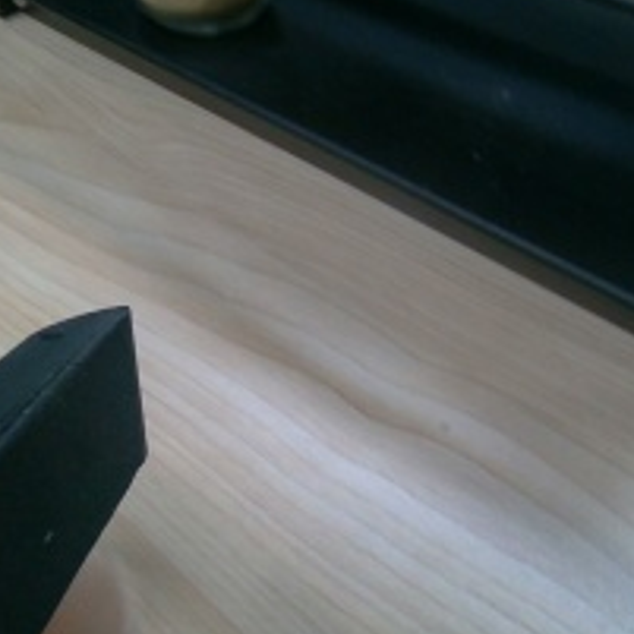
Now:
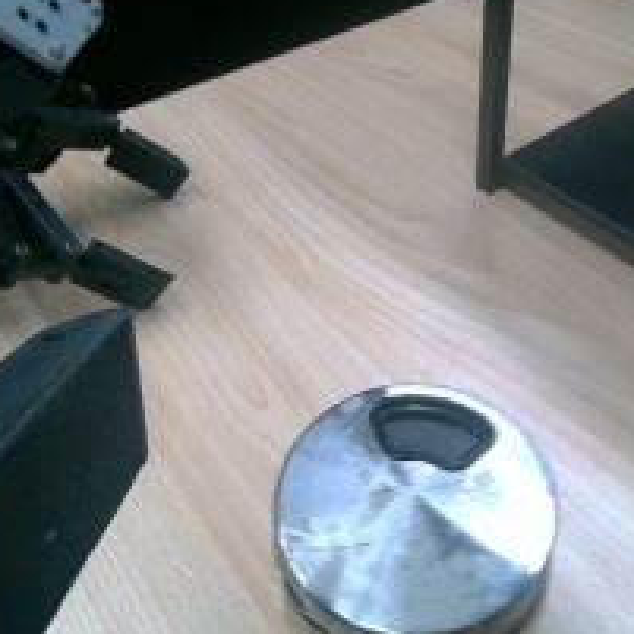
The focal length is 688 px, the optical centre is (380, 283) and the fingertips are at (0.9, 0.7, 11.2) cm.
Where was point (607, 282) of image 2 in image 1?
[99, 84]
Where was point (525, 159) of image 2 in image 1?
out of view
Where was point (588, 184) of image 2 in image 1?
out of view
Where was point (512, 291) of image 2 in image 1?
out of view
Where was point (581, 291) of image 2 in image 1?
[71, 95]
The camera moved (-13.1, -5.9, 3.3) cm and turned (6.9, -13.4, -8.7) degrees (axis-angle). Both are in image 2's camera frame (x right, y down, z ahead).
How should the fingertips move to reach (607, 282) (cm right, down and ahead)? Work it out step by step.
Match in image 1: (99, 84)
Lens distortion: small
Without the rotation = (99, 84) rotated by (-6.9, 13.4, 8.7) degrees = (302, 155)
Disparity in x = 302 - 607 = -305 px
Pixels from centre = 302 - 380 = -78 px
Depth = (focal length × move right - pixels from centre × move ahead) / disparity = (688 × (-13.1) - (-78) × 3.3) / (-305) = (-9012.8 - (-257.4)) / (-305) = -8755.4 / (-305) = 28.7 cm
Right of the camera = (x - centre x) × depth / focal length = (607 - 380) × 28.7 / 688 = 9.5 cm
Down from the camera = (y - centre y) × depth / focal length = (282 - 283) × 28.7 / 688 = 0.0 cm
From the fingertips = (right, down, depth) - fingertips = (9.5, 0.0, 28.7) - (0.9, 0.7, 11.2) = (8.6, -0.7, 17.5) cm
Between the fingers? no
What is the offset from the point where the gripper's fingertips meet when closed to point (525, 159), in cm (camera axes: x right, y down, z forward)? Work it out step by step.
Match in image 1: out of view, so can't triangulate
Depth ≈ 32.9 cm
Right of the camera = (x - centre x) × depth / focal length = (525 - 380) × 32.9 / 688 = 6.9 cm
Down from the camera = (y - centre y) × depth / focal length = (159 - 283) × 32.9 / 688 = -5.9 cm
From the fingertips = (right, down, depth) - fingertips = (6.9, -5.9, 32.9) - (0.9, 0.7, 11.2) = (6.0, -6.6, 21.7) cm
Between the fingers? no
